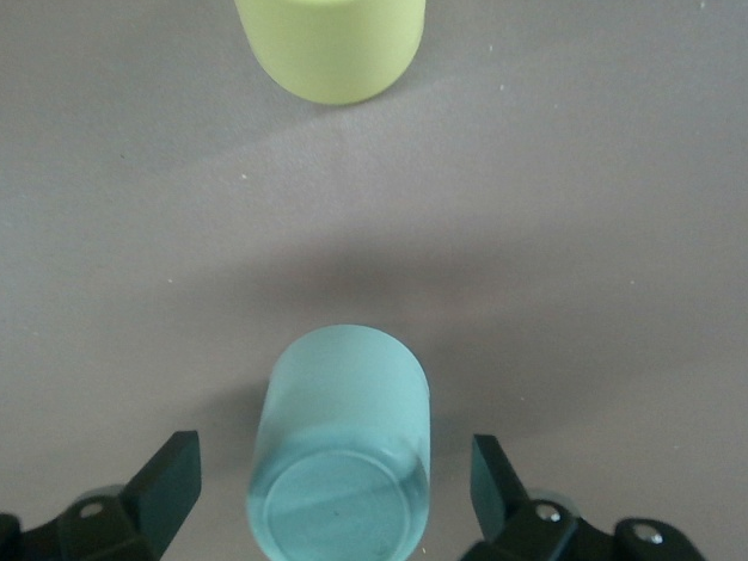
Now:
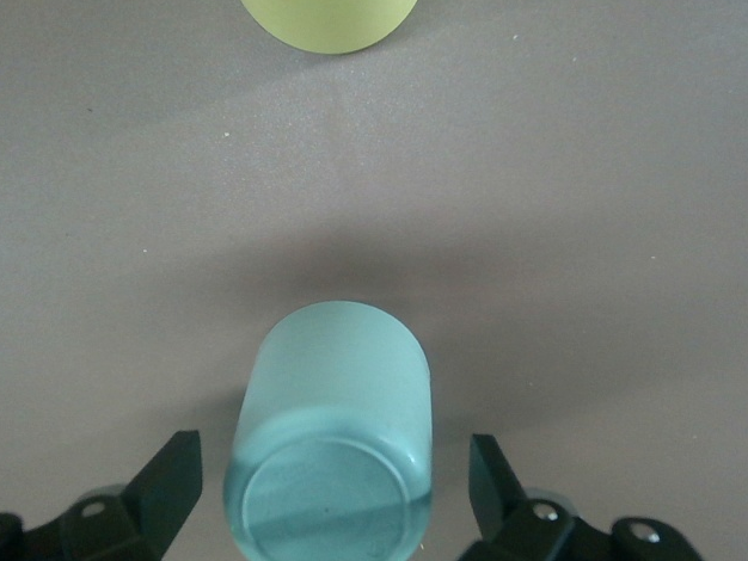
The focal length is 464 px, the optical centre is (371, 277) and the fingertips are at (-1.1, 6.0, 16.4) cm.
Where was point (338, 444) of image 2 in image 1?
[346, 456]
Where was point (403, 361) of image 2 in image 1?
[403, 380]
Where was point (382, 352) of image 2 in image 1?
[385, 373]
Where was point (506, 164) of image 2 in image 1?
[497, 198]
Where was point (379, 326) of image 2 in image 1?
[382, 348]
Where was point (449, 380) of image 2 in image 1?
[448, 389]
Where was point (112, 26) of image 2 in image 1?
[144, 84]
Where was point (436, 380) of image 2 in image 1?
[436, 387]
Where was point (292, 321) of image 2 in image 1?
[303, 344]
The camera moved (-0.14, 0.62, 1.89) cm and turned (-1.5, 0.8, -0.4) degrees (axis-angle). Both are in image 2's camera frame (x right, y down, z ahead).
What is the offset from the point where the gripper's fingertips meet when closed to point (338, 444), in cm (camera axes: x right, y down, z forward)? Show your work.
In image 1: (346, 456)
Lens distortion: small
With the camera's turn undone = (346, 456) rotated by (1.5, -0.8, 0.4) degrees = (339, 442)
Parallax in y = 442 − 444 = -2 px, too small to triangulate
Estimated depth ≈ 11.6 cm
Right of the camera = (x − centre x) × depth ÷ focal length = (338 − 371) × 11.6 ÷ 464 = -0.8 cm
Down from the camera = (y − centre y) × depth ÷ focal length = (444 − 277) × 11.6 ÷ 464 = 4.2 cm
Offset = (right, down, depth) − fingertips = (-0.8, 4.2, 11.6) − (-1.1, 6.0, 16.4) = (0.3, -1.8, -4.8) cm
Between the fingers? no
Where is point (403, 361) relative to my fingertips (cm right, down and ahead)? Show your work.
In image 1: (403, 380)
Lens distortion: small
With the camera's turn undone = (403, 380) rotated by (1.5, -0.8, 0.4) degrees = (396, 367)
Parallax in x = 396 − 403 = -7 px, too small to triangulate
Estimated depth ≈ 16.2 cm
Right of the camera = (x − centre x) × depth ÷ focal length = (403 − 371) × 16.2 ÷ 464 = 1.1 cm
Down from the camera = (y − centre y) × depth ÷ focal length = (361 − 277) × 16.2 ÷ 464 = 2.9 cm
Offset = (right, down, depth) − fingertips = (1.1, 2.9, 16.2) − (-1.1, 6.0, 16.4) = (2.2, -3.1, -0.2) cm
Between the fingers? no
